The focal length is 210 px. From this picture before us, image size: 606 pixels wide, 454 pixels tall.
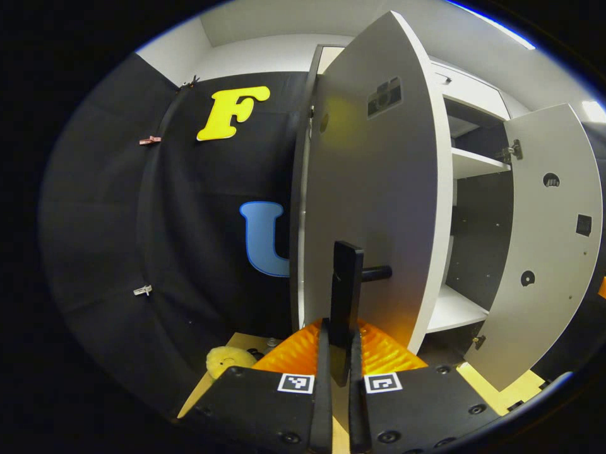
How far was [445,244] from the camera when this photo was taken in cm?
8.5

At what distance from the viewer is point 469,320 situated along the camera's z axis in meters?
0.323

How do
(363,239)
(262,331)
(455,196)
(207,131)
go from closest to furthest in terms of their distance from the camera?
(363,239) → (455,196) → (207,131) → (262,331)

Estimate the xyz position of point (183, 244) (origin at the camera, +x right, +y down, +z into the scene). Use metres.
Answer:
(-0.509, 0.081, 0.744)

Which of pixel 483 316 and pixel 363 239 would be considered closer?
pixel 363 239

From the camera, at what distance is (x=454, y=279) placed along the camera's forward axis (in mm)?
545

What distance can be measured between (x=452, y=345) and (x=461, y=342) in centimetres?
5.7

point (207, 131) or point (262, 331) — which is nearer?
point (207, 131)

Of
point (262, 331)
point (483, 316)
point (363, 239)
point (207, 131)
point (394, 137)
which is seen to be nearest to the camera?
point (394, 137)

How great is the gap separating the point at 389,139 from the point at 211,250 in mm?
782

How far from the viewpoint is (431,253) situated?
0.086m

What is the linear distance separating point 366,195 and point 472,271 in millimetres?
586

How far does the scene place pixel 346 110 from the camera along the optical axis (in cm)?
18.5

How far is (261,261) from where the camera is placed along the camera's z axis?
2.466ft

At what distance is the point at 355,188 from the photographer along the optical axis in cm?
16.9

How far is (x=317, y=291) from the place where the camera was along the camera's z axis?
0.275 meters

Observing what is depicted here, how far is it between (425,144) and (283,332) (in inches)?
36.47

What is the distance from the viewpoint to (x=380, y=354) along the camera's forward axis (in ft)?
0.254

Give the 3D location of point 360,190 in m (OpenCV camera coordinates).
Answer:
(0.047, -0.035, 0.161)

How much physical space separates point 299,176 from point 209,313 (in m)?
0.831

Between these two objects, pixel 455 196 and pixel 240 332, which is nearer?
pixel 455 196

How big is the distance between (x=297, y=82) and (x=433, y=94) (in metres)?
0.872

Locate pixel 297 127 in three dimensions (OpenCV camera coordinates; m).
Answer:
(-0.037, -0.431, 0.692)
